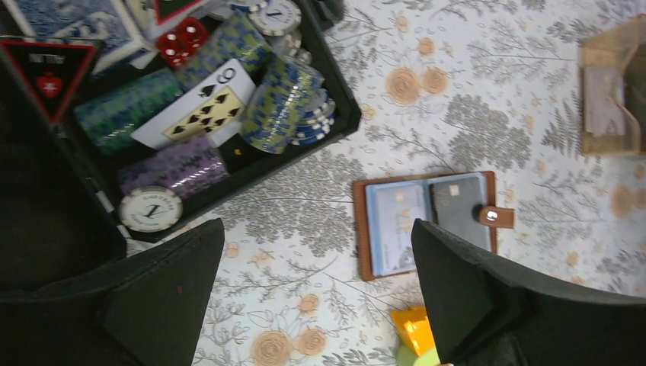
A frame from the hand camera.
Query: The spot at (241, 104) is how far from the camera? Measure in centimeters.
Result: 25.1
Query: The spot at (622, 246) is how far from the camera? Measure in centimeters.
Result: 45.3
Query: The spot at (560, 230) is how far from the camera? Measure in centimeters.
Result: 42.1
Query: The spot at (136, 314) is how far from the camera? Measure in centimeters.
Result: 7.9
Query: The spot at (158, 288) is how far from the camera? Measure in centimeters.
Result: 8.9
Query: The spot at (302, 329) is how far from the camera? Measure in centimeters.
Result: 32.6
